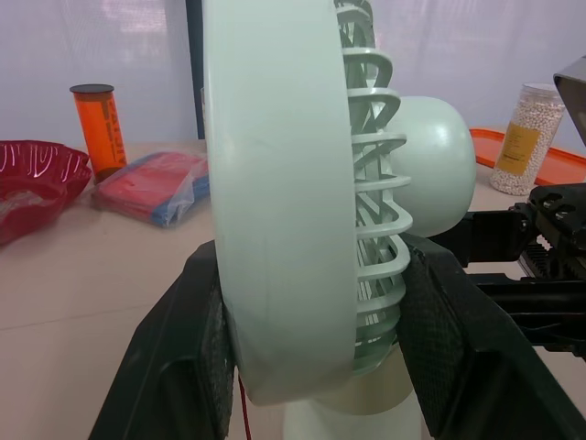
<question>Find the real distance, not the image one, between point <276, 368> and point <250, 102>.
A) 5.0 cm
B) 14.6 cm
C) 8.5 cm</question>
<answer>A</answer>
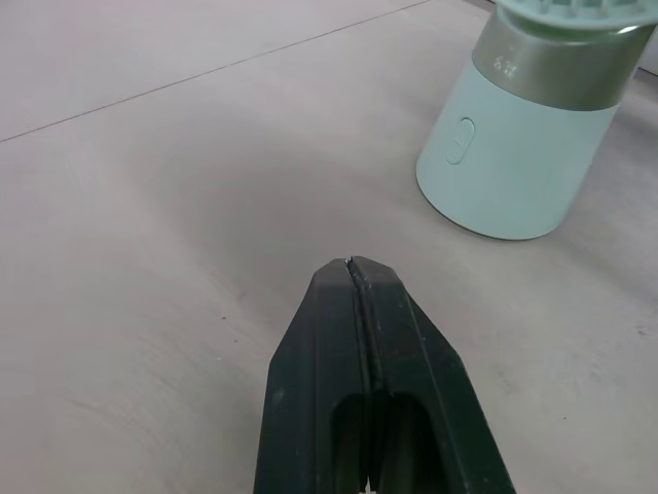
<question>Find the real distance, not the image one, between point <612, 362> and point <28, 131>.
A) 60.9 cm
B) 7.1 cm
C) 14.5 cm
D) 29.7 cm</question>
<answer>D</answer>
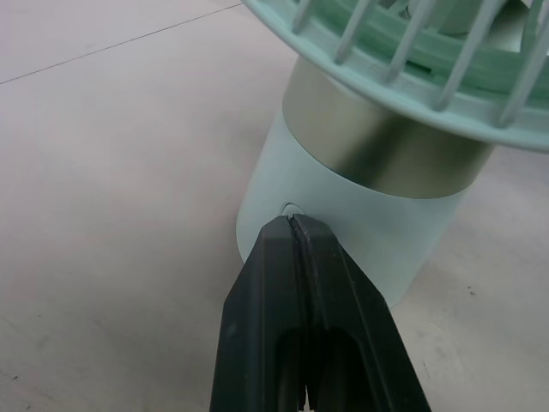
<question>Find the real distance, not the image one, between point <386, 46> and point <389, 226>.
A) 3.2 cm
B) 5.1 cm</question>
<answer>B</answer>
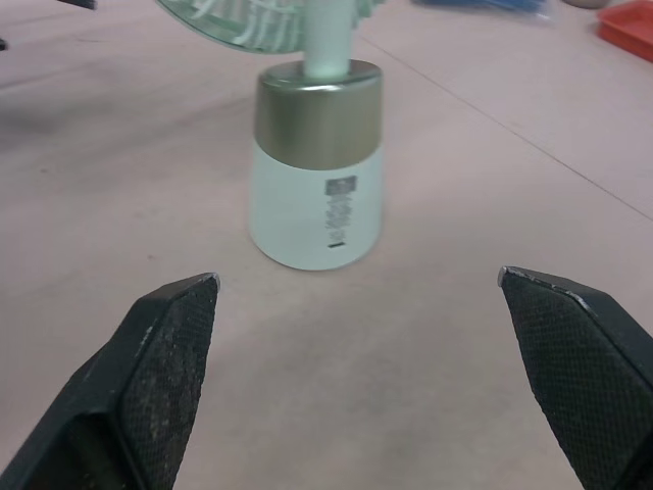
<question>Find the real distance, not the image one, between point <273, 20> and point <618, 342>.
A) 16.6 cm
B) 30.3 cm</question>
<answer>A</answer>
